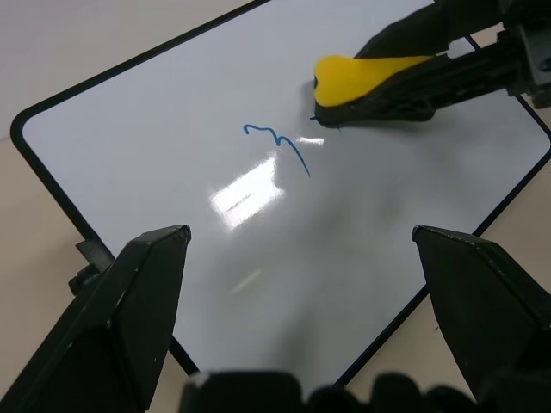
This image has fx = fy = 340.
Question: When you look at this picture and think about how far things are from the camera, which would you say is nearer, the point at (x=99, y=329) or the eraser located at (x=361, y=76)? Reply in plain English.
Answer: Of the point at (x=99, y=329) and the eraser located at (x=361, y=76), the camera is closer to the point at (x=99, y=329).

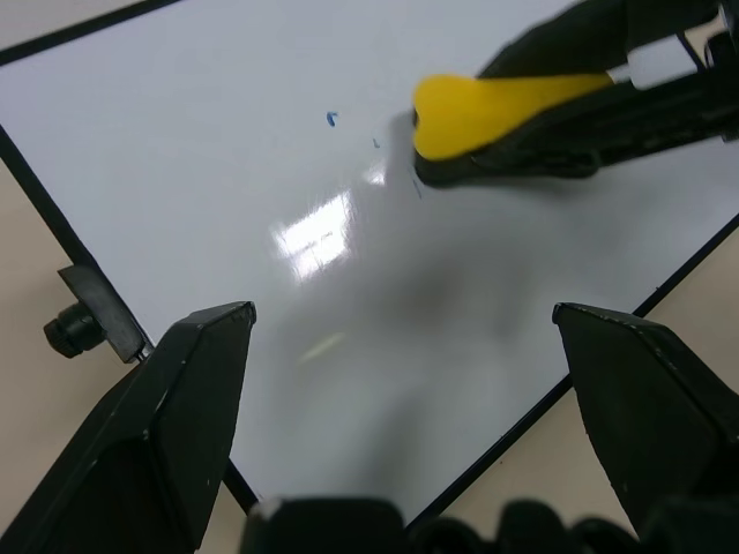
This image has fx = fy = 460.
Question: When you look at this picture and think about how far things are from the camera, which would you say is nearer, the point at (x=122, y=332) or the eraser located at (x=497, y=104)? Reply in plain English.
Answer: Of the point at (x=122, y=332) and the eraser located at (x=497, y=104), the camera is closer to the point at (x=122, y=332).

